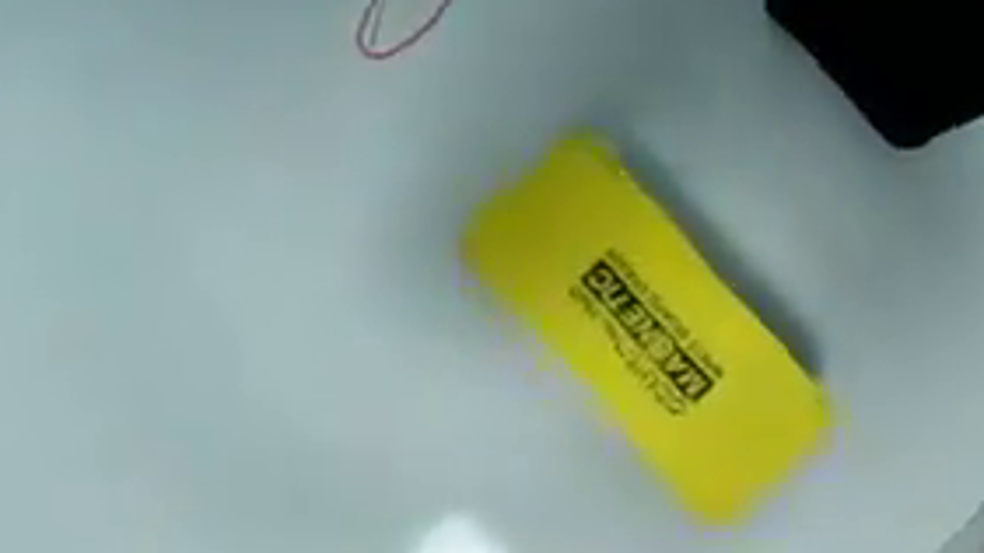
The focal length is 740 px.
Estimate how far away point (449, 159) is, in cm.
22.3
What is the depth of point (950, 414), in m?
0.224
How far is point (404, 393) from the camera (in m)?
0.227
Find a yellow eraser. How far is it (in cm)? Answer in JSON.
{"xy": [576, 246], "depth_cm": 19.9}
